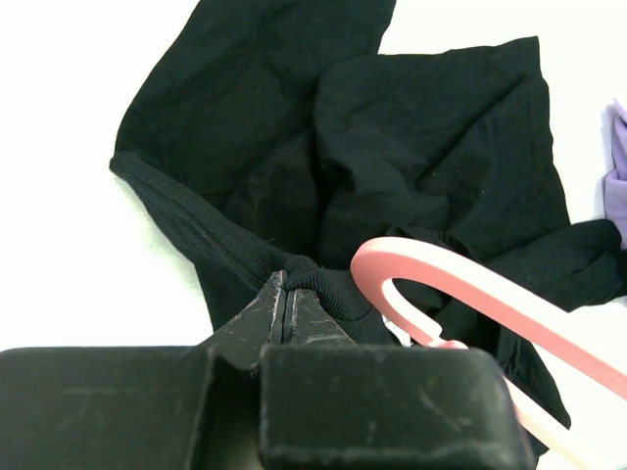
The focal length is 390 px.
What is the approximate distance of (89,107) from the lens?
0.24 meters

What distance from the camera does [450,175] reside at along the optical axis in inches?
12.38

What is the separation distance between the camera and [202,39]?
0.25 meters

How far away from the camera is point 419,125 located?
31.8 cm

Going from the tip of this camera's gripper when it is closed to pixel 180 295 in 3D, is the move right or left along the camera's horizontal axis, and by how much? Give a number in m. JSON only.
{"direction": "left", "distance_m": 0.082}

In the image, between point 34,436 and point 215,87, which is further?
point 215,87

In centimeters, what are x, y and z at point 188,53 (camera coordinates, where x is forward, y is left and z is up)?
(24.6, 7.6, 12.0)

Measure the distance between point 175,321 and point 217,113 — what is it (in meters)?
0.15

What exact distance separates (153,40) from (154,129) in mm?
62

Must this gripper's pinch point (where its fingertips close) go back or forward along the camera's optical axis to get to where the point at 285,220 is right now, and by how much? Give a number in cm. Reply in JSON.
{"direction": "forward", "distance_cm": 12.0}

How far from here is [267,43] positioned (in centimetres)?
26.8

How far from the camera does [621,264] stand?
380mm

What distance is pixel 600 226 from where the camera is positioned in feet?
1.25

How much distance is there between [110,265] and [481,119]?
0.31 m

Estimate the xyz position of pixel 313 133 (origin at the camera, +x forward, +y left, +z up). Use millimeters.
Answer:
(265, -5, 72)

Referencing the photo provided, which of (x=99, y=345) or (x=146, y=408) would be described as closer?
(x=146, y=408)

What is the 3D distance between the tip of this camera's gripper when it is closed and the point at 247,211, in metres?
0.12

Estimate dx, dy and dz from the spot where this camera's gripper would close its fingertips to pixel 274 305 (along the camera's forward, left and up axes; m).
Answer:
(-0.043, 0.003, -0.002)

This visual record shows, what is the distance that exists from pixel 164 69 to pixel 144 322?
0.17 meters

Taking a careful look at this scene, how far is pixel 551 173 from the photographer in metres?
0.37

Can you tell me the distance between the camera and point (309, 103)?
0.28 meters

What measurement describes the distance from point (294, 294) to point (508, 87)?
335 millimetres

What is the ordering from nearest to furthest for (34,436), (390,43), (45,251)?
(34,436) → (45,251) → (390,43)

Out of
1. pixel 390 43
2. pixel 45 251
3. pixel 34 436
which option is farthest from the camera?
pixel 390 43

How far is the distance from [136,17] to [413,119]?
216 mm

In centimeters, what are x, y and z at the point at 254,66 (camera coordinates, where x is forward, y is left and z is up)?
(26.8, 3.6, 12.1)

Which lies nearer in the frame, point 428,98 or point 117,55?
point 117,55
